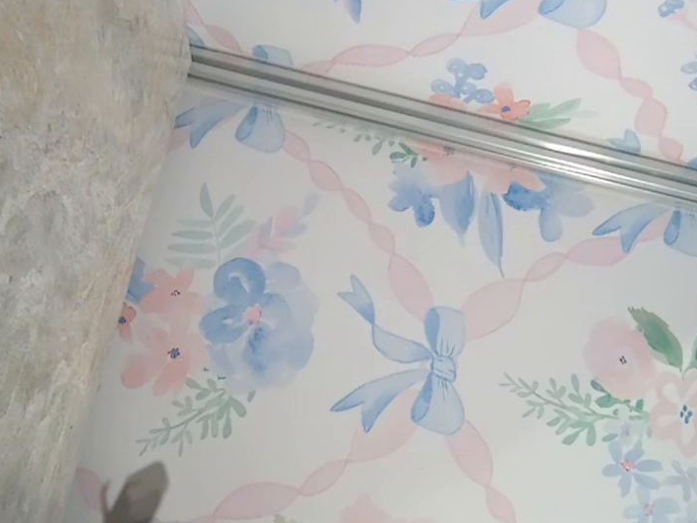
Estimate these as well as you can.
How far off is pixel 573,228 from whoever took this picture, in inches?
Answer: The camera is 33.2 in from pixel 573,228.
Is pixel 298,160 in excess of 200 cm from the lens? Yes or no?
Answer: no
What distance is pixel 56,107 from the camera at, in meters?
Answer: Depth: 0.439 m.
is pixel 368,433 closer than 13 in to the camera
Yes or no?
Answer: no
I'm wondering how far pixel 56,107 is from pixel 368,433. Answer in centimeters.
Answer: That's roughly 45.9 cm.
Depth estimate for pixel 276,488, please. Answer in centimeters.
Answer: Close to 70.1 cm.
